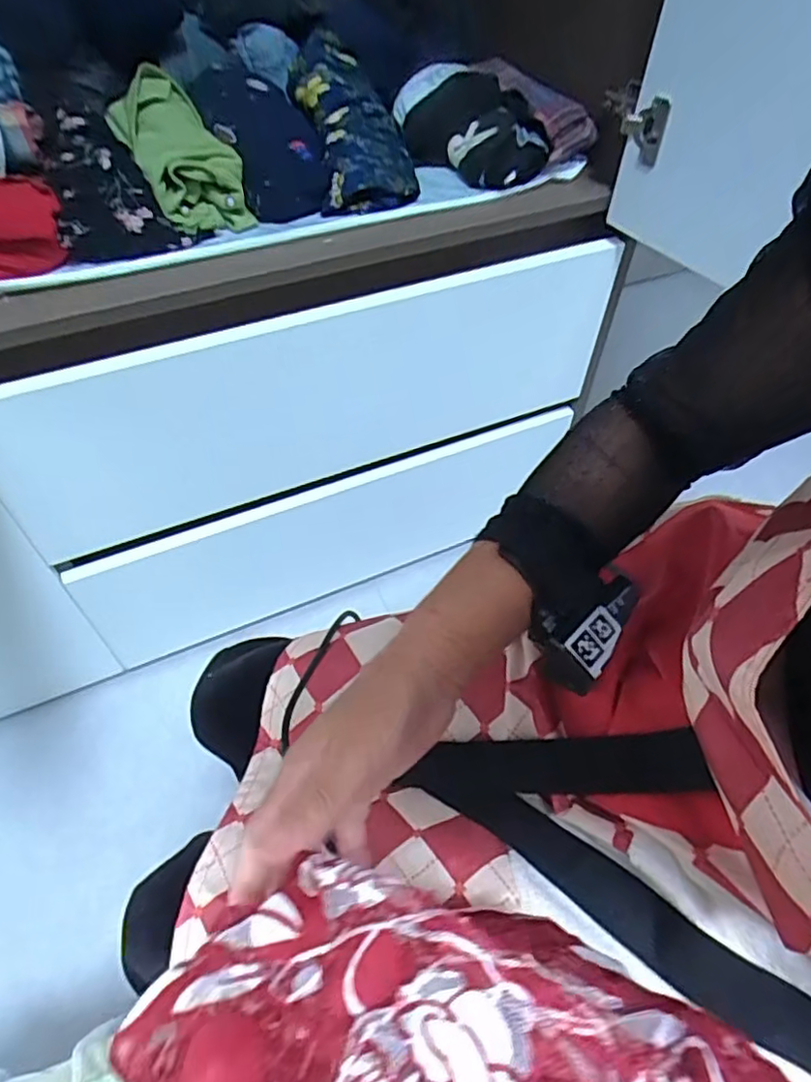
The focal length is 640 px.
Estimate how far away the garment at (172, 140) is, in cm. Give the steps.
Edge pixels: (138, 67), (241, 232)
Real span ≈ 19.9 cm
Span in pixels = √((241 - 138)² + (232 - 67)²) = 195 px
Depth = focal length · real span / span in pixels = 640 · 19.9 / 195 = 65.3 cm
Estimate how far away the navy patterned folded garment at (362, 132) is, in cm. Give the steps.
Edge pixels: (318, 28), (372, 213)
Real span ≈ 21.2 cm
Span in pixels = √((372 - 318)² + (213 - 28)²) = 193 px
Depth = focal length · real span / span in pixels = 640 · 21.2 / 193 = 70.3 cm
